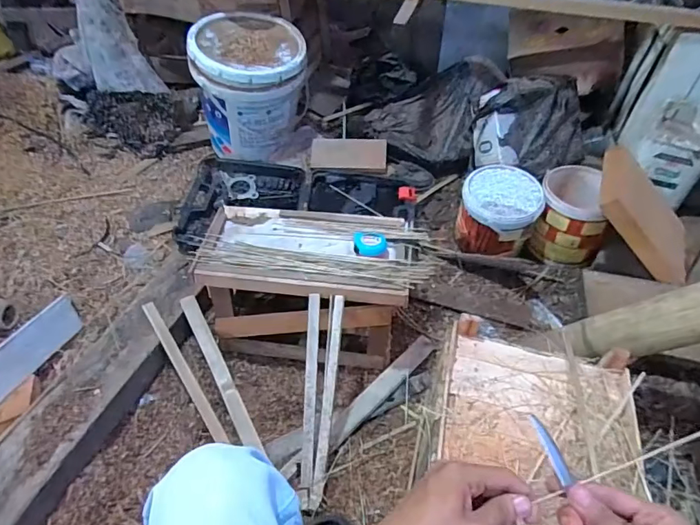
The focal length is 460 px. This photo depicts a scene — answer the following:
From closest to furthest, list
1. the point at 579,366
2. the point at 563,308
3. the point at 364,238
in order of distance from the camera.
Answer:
the point at 579,366
the point at 364,238
the point at 563,308

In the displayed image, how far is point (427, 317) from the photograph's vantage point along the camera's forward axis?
3.414 ft

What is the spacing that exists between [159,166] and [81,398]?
74.4 cm

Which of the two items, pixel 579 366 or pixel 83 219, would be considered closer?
pixel 579 366

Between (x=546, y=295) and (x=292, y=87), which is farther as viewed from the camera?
(x=292, y=87)

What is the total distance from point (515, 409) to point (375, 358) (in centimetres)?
39.6

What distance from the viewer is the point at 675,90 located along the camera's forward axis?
114.3 cm

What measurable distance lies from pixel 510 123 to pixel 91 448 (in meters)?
1.193

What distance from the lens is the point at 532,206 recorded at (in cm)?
106.4

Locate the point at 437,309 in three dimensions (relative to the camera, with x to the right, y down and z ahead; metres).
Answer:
(0.196, 0.105, 1.045)

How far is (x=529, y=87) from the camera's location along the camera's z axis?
3.939 feet

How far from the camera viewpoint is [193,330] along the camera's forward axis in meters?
0.923

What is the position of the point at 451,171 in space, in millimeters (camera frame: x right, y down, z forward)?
(293, -263, 1340)

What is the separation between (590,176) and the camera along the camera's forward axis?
113.0 cm

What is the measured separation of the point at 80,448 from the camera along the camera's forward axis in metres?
0.770

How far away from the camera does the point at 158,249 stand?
1131 mm

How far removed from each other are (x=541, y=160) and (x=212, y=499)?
120.3 centimetres

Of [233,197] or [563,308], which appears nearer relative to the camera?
[563,308]

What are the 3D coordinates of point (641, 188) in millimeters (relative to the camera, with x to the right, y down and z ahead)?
(632, -160, 1012)

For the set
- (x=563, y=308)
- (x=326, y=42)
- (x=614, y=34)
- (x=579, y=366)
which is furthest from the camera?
(x=326, y=42)

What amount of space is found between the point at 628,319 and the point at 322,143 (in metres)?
0.845

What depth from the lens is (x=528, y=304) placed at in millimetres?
1066

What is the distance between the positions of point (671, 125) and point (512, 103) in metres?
0.376
